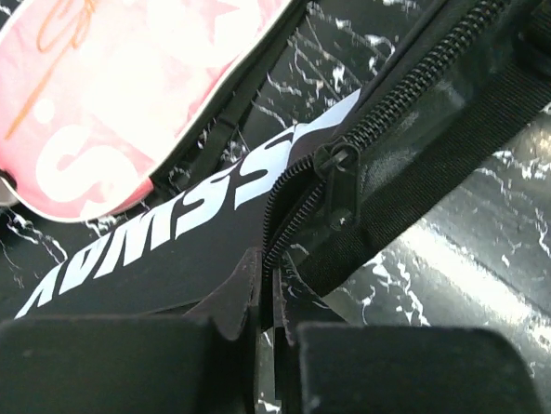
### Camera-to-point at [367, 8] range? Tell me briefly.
Depth: 31.8 cm.

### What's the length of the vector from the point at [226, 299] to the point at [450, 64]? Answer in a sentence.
The distance is about 9.2 cm.

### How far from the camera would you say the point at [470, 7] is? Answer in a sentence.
The depth is 10.3 cm.

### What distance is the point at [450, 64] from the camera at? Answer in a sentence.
I'd estimate 10.7 cm.

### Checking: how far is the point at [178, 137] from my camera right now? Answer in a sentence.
I'd say 32.3 cm.

